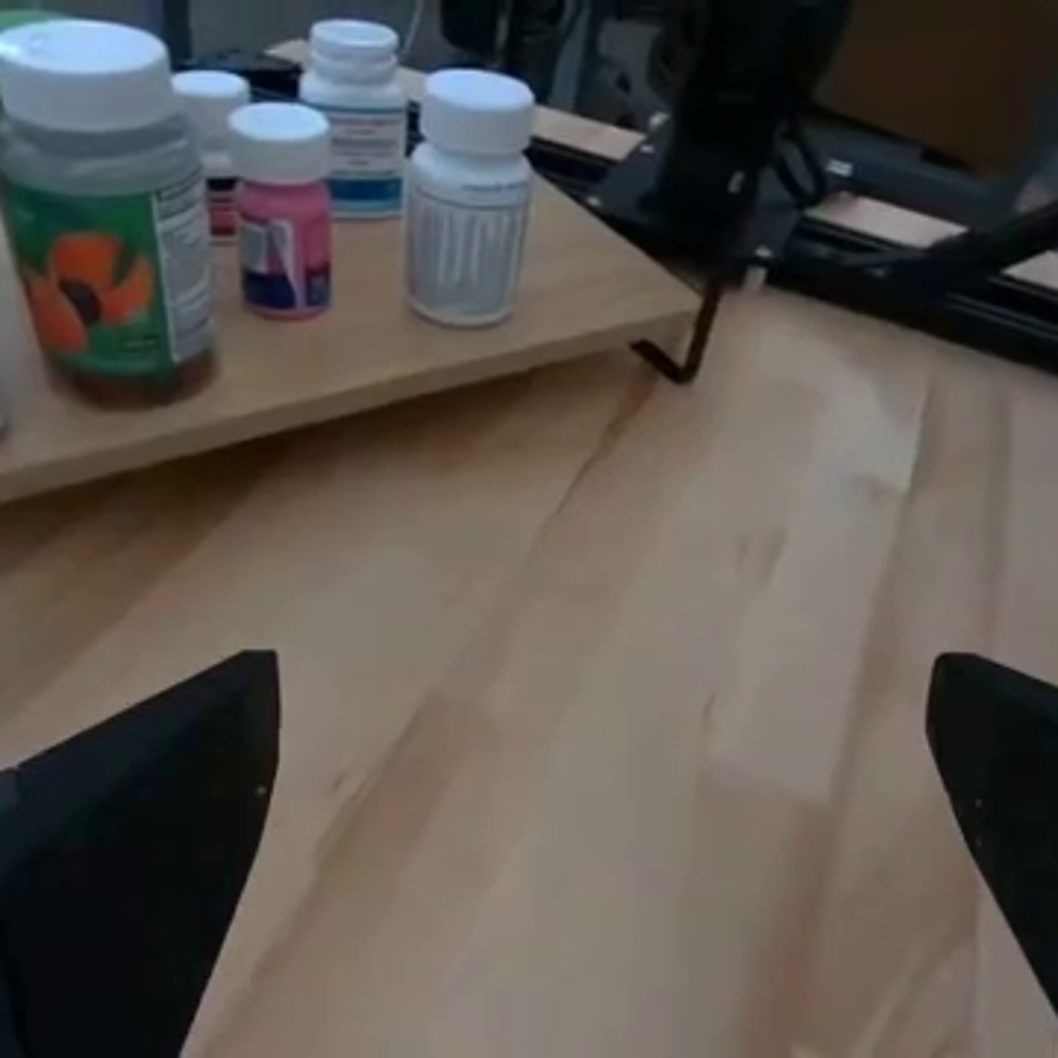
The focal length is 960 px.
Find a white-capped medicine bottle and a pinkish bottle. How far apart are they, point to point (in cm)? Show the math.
White-capped medicine bottle: pixel (465, 186), depth ≈ 37.5 cm
Pinkish bottle: pixel (277, 133), depth ≈ 35.3 cm
Offset across the image ≈ 7.0 cm
Depth offset = 37.5 − 35.3 = 2.2 cm
Total distance = √(offset across the image² + depth offset²) = √(7.0² + 2.2²) = 7.3 cm
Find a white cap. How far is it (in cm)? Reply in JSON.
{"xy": [80, 72], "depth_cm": 26.8}
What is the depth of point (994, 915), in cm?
29.7
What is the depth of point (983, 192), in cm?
204.8
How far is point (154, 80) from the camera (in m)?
0.282
